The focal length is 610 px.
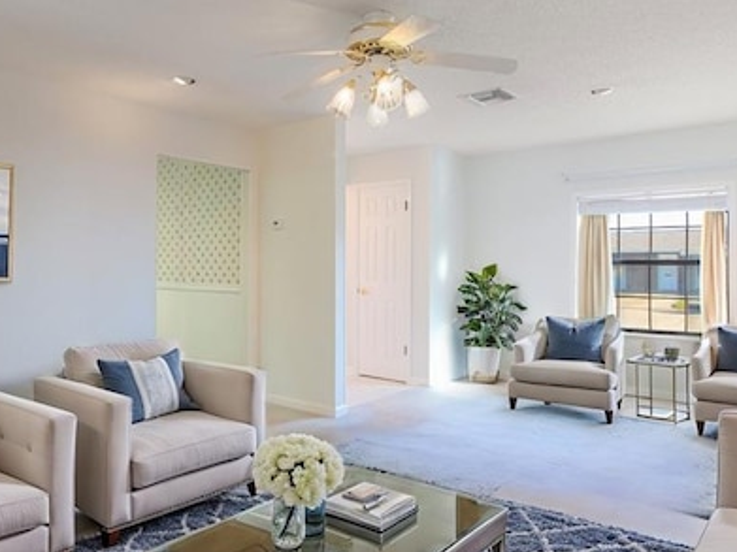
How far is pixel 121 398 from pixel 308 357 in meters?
2.49

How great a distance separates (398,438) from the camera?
14.6 ft

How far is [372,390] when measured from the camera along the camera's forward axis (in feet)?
20.1

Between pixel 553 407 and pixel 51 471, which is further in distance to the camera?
pixel 553 407

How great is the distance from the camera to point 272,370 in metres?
5.31

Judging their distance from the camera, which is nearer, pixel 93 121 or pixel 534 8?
pixel 534 8

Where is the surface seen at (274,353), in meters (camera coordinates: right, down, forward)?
(-0.84, 0.68, 5.27)

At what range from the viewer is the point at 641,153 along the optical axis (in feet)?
19.5

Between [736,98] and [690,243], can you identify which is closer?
[736,98]

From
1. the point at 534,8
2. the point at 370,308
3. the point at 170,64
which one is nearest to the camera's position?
the point at 534,8

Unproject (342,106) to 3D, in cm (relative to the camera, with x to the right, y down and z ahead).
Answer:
(-13, -80, 284)

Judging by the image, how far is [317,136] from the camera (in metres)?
4.92

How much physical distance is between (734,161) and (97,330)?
5.37 metres

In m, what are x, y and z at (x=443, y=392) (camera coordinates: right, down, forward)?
(0.72, 1.14, 6.07)

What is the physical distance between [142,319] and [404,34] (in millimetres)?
2853

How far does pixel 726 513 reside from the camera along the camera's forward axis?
2237 millimetres

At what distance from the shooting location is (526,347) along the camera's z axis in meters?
5.58

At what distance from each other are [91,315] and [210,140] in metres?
1.72

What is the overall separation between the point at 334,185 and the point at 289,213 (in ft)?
1.74

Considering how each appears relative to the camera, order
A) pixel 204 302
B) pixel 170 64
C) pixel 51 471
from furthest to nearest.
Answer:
pixel 204 302
pixel 170 64
pixel 51 471

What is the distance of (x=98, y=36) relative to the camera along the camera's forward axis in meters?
2.98

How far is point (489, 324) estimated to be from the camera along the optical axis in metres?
6.59

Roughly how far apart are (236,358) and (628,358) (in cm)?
355
